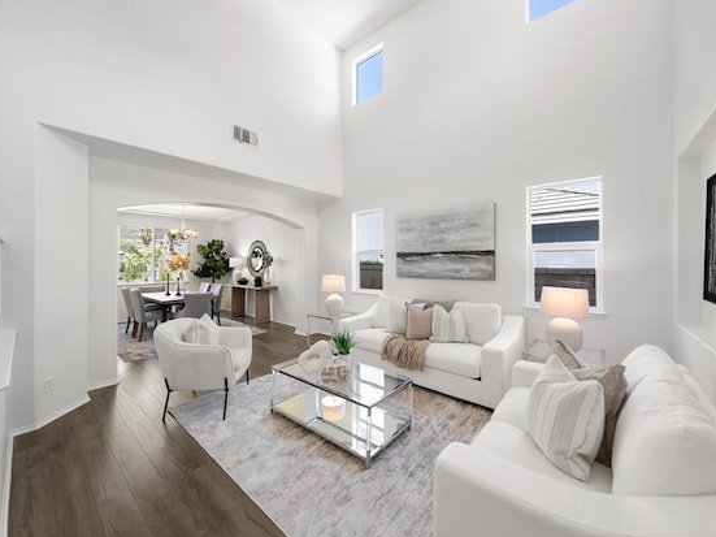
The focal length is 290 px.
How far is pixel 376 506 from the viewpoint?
5.37ft

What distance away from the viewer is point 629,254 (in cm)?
272

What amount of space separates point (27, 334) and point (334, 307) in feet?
10.6

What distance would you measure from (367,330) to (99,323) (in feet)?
9.59

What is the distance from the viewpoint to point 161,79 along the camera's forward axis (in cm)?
315

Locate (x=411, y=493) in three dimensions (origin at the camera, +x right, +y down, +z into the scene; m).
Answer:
(0.32, 1.31, 1.72)

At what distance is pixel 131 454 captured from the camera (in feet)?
6.92

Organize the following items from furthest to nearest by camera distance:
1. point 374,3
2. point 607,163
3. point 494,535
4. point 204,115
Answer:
point 374,3 → point 204,115 → point 607,163 → point 494,535

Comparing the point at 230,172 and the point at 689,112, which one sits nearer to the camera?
the point at 689,112

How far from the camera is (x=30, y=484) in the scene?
1.85 meters

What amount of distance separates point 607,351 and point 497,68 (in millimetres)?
3401

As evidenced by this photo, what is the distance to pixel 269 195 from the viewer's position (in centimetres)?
473

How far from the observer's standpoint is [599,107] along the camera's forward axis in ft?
9.33

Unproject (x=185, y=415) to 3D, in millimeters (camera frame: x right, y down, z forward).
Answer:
(-1485, 1267, 2604)

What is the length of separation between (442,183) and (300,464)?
11.4 ft

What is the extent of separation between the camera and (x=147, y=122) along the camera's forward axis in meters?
3.05

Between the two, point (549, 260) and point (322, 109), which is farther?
point (322, 109)

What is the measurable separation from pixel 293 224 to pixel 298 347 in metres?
2.11

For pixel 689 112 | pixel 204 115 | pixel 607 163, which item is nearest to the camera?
pixel 689 112

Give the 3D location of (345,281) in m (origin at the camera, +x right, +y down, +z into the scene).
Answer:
(-0.20, 0.21, 4.94)

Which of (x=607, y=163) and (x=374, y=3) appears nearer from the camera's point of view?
(x=607, y=163)

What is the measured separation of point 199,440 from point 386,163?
4021 millimetres

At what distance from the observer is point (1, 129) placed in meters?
2.36
